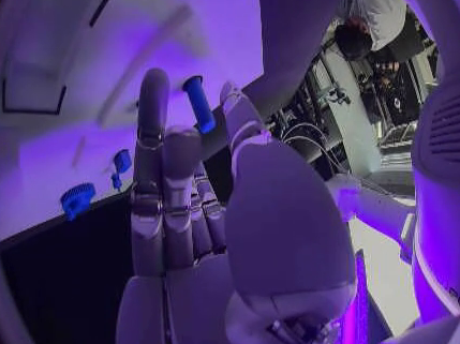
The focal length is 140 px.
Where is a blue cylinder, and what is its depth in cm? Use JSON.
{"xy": [192, 87], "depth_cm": 12.3}
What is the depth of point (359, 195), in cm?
36.1
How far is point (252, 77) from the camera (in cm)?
20.8
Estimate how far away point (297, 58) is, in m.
0.223
